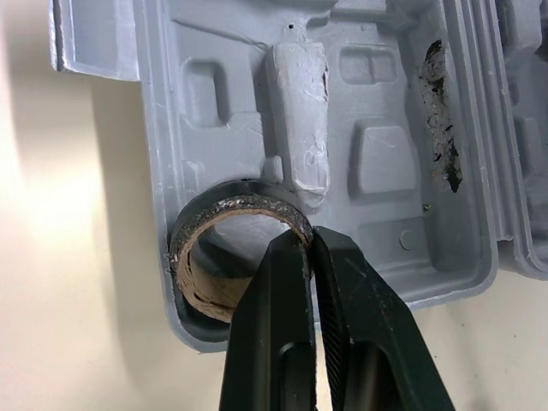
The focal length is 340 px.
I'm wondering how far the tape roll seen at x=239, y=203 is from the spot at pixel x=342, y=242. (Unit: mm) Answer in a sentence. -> The tape roll seen at x=239, y=203 lies at a distance from the spot at pixel x=342, y=242 of about 28 millimetres.
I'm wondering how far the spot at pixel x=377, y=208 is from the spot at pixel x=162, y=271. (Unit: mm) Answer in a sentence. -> The spot at pixel x=377, y=208 lies at a distance from the spot at pixel x=162, y=271 of about 78 millimetres.
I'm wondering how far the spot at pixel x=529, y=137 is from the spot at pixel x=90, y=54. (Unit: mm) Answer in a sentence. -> The spot at pixel x=529, y=137 lies at a distance from the spot at pixel x=90, y=54 of about 165 millimetres.
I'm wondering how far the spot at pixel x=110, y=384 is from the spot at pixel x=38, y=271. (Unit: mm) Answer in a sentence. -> The spot at pixel x=110, y=384 lies at a distance from the spot at pixel x=38, y=271 of about 39 millimetres.
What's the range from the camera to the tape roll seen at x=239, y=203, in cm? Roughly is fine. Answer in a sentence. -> Relative to the camera, the tape roll seen at x=239, y=203 sits at a depth of 9 centimetres.
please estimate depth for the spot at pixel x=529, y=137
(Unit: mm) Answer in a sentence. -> Looking through the camera, the spot at pixel x=529, y=137 is about 142 millimetres away.
